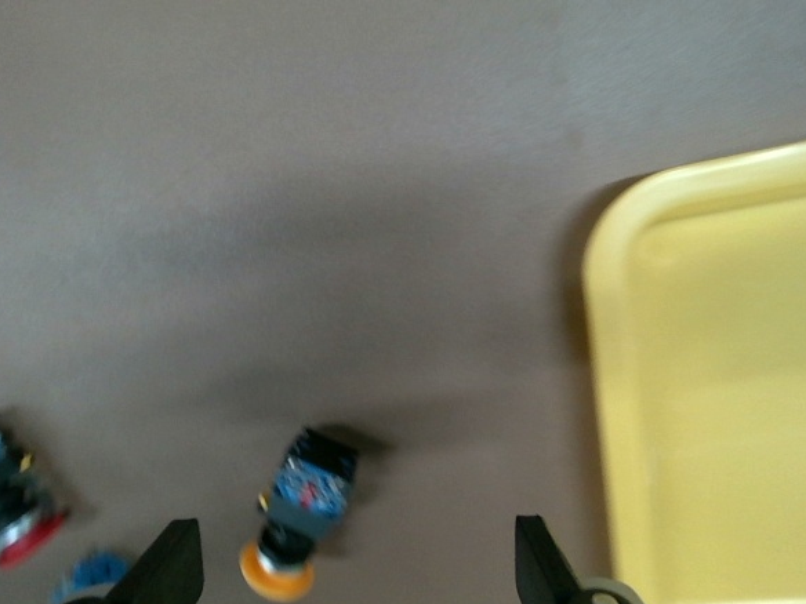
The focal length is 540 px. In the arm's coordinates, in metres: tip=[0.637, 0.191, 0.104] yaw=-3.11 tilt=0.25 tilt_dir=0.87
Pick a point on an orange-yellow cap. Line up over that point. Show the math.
Orange-yellow cap: pixel (298, 513)
Where the gripper would land: (405, 391)
Error right in the image ≈ -0.049 m
Error up in the image ≈ -0.054 m
Image right, in the arm's axes = (cos(yaw), sin(yaw)) = (cos(-3.11), sin(-3.11)) = (-1.000, -0.032)
Image up, in the arm's axes = (-sin(yaw), cos(yaw)) = (0.032, -1.000)
Move = error right × image right + error up × image up = -0.049 × (-1.000, -0.032) + (-0.054) × (0.032, -1.000) = (0.047, 0.056) m
Goal = tip + move = (0.637, 0.191) + (0.047, 0.056) = (0.684, 0.247) m
Distance to move = √(0.047² + 0.056²) = 0.073 m
Lined up to begin with (within 0.02 m)? 0.073 ≥ 0.02, so no
